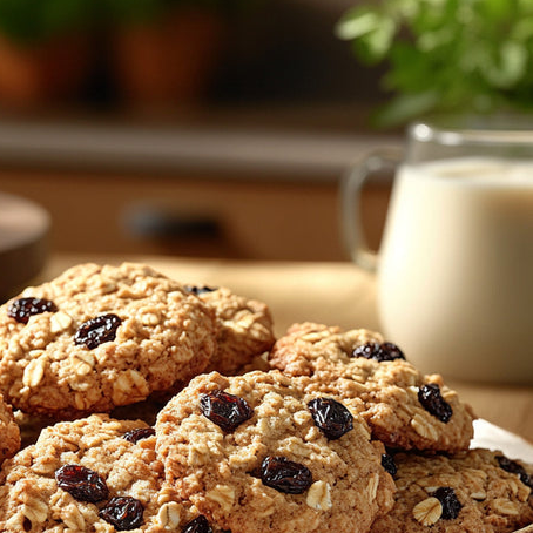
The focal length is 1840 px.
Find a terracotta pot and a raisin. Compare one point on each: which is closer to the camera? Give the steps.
Terracotta pot: at (27, 66), depth ≈ 143.0 cm
Raisin: at (284, 474), depth ≈ 46.2 cm
Depths: 46.2 < 143.0
Closer to the camera: raisin
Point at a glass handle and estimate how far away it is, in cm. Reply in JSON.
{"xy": [353, 203], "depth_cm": 74.5}
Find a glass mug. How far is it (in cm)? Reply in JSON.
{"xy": [453, 248], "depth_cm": 66.4}
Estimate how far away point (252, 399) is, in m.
0.480
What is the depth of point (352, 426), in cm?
47.7
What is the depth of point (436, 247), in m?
0.668
